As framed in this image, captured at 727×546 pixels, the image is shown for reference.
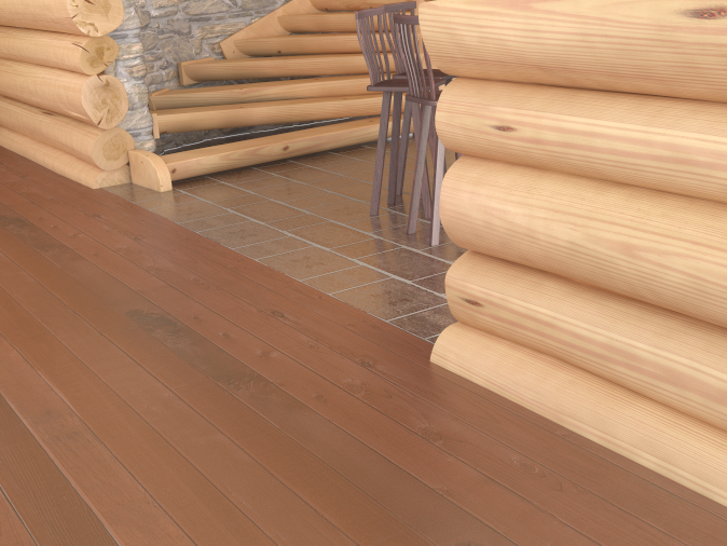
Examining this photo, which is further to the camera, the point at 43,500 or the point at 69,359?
the point at 69,359

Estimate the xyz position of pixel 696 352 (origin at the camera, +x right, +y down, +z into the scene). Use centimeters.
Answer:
(107, 26, 307)

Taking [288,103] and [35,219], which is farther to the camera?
[288,103]

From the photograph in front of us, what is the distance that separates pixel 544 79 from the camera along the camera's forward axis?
3.48 meters

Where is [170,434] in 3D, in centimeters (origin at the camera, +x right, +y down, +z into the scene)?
(-73, 61, 358)

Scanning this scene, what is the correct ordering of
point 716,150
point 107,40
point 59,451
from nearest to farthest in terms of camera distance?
point 716,150
point 59,451
point 107,40

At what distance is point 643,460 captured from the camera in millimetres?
3202

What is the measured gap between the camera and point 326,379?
399cm

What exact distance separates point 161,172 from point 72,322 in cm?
286

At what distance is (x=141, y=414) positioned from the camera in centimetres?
375

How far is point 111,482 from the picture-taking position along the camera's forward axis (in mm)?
3256

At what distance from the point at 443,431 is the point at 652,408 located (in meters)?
0.74

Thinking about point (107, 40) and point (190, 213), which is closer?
point (190, 213)

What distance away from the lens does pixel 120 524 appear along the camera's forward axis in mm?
3000

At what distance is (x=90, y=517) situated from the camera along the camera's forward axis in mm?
3052

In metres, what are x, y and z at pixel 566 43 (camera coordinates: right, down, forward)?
(0.67, -0.75, 3.19)

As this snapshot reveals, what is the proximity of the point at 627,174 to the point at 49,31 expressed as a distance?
6.54m

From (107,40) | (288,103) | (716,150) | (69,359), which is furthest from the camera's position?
(288,103)

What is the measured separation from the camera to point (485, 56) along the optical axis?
357 centimetres

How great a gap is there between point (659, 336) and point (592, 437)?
0.45 metres

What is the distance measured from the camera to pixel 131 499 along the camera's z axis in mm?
3147

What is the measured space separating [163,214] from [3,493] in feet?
12.5

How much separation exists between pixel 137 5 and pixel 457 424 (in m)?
6.27
